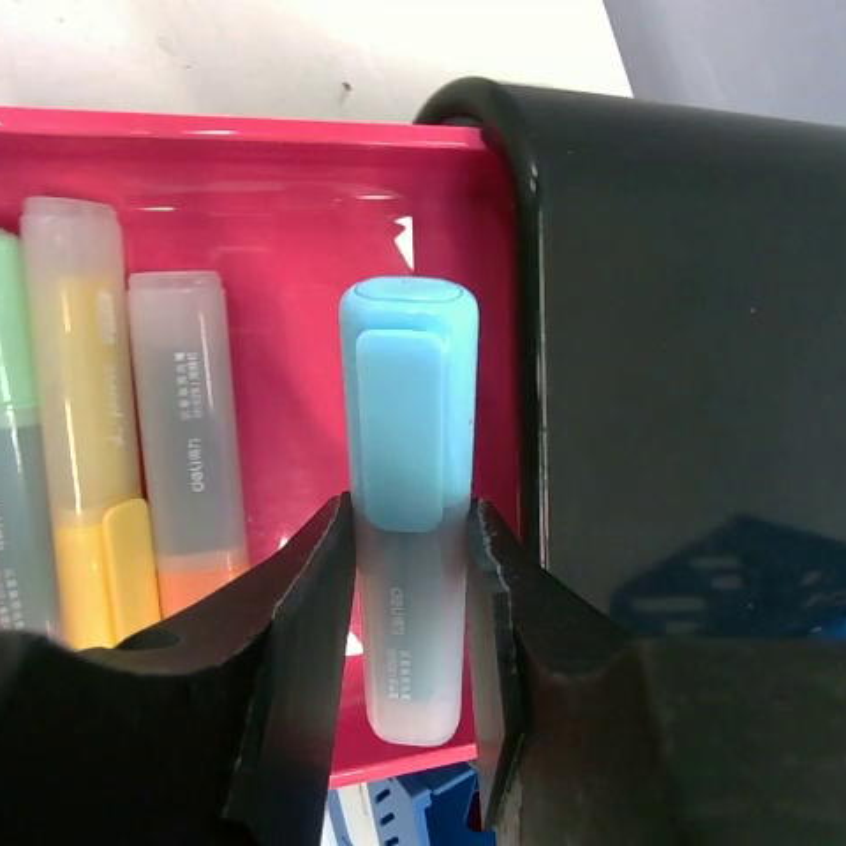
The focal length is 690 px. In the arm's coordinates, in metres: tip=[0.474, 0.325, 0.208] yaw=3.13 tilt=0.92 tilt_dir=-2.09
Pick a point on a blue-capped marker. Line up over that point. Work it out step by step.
Blue-capped marker: at (408, 326)
Spot straight below the gripper: (411, 510)
Gap right in the image: about -0.015 m
Gap up in the image: about 0.038 m
Image right, in the arm's axes = (cos(yaw), sin(yaw)) = (cos(3.13), sin(3.13)) = (-1.000, 0.012)
Image up, in the arm's axes = (-sin(yaw), cos(yaw)) = (-0.012, -1.000)
Move = gap right * image right + gap up * image up = -0.015 * (-1.000, 0.012) + 0.038 * (-0.012, -1.000) = (0.015, -0.038) m
New position = tip + move = (0.474, 0.325) + (0.015, -0.038) = (0.489, 0.287) m
Distance to move = sqrt(0.015^2 + (-0.038)^2) = 0.041 m
Lined up to begin with (within 0.02 m)? 0.041 >= 0.02, so no
